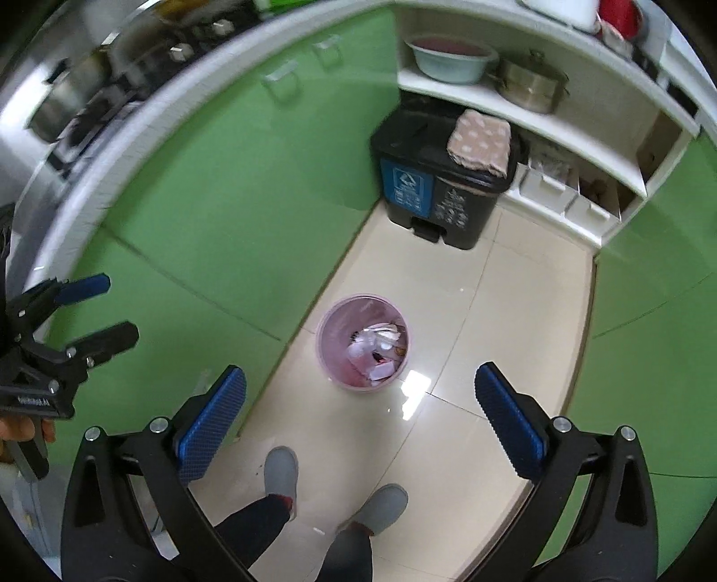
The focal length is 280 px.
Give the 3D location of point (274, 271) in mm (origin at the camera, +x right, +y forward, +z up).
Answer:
(-191, 614, 42)

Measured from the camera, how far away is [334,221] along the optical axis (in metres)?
0.768

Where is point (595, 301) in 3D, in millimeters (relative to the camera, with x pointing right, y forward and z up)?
(884, 747, -41)

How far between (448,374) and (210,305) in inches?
26.72

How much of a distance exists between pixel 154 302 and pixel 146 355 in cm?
9.5

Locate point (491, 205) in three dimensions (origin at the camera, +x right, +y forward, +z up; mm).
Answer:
(373, 685, 237)

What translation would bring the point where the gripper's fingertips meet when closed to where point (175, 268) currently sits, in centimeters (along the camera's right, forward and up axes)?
(-27.5, 22.1, 6.9)

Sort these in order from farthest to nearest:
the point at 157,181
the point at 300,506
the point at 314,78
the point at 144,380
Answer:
1. the point at 300,506
2. the point at 314,78
3. the point at 144,380
4. the point at 157,181

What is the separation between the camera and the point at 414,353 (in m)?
0.826

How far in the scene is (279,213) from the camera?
53.3cm

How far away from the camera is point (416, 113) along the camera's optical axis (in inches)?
28.54

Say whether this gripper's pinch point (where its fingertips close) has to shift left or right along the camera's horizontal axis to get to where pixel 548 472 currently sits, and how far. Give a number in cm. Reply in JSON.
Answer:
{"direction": "right", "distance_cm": 4.8}

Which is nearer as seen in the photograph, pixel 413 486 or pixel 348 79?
pixel 348 79

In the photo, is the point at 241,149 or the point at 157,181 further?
the point at 241,149

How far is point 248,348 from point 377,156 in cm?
62.2

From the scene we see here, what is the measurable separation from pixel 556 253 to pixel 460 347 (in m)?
0.568

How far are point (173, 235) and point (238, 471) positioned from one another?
0.834 m

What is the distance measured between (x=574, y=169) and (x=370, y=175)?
802 mm

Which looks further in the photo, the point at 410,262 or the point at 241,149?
the point at 410,262

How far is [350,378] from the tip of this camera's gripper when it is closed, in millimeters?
568

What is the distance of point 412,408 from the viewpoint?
0.763 meters

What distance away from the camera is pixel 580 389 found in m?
0.623

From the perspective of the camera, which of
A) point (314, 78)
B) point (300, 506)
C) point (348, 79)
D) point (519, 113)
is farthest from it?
point (300, 506)

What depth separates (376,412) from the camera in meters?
0.773

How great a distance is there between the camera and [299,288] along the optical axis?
0.757 meters

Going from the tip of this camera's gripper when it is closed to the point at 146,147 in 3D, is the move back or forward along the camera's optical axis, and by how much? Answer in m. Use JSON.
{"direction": "forward", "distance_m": 0.085}

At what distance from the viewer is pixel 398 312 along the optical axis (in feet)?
1.832
